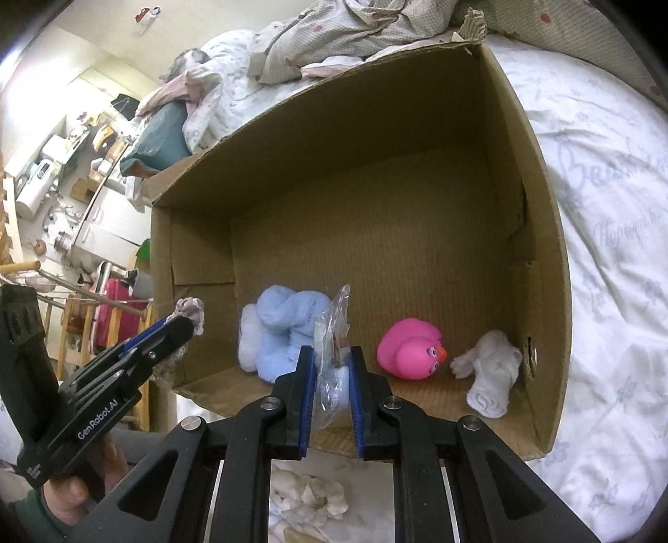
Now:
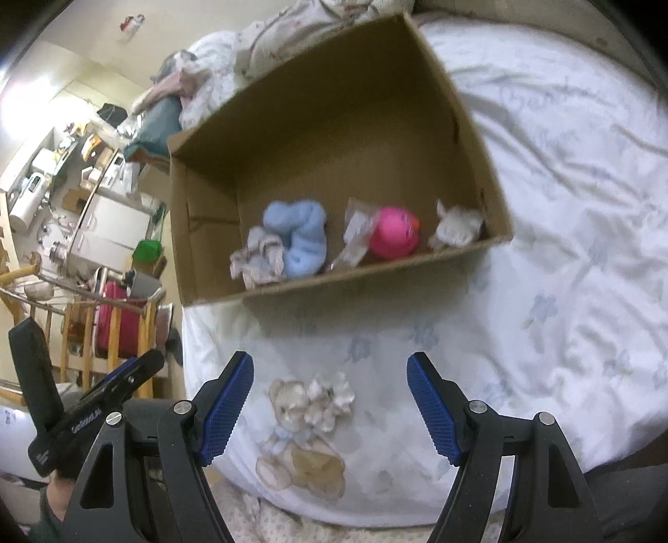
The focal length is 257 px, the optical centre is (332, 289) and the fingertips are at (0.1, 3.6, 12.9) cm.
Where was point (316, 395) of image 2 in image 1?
[310, 501]
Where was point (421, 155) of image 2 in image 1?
[464, 249]
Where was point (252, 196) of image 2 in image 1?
[251, 256]
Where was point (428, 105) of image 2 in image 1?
[483, 171]
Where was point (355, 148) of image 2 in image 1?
[382, 221]
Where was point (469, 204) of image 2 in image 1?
[508, 332]
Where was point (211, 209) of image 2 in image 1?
[199, 273]
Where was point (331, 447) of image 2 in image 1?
[322, 534]
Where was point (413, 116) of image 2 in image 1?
[460, 188]
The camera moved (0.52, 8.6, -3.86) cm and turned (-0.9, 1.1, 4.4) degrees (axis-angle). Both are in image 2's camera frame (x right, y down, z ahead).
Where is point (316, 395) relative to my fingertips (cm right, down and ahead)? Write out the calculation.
Match in image 1: (310, 501)
Lens distortion: too large to triangulate
Estimated depth ≈ 19.9 cm
Right of the camera ≈ -1.3 cm
Down from the camera ≈ 8.7 cm
From the fingertips = (right, down, depth) - fingertips = (-1.3, 8.7, 19.9) - (0.1, 3.6, 12.9) = (-1.4, 5.1, 7.0) cm
Between the fingers? no
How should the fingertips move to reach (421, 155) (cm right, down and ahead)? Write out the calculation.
Match in image 1: (464, 249)
Lens distortion: too large to triangulate
Estimated depth ≈ 20.5 cm
Right of the camera ≈ 8.3 cm
Down from the camera ≈ -12.5 cm
From the fingertips = (right, down, depth) - fingertips = (8.3, -12.5, 20.5) - (0.1, 3.6, 12.9) = (8.2, -16.1, 7.6) cm
Between the fingers? no
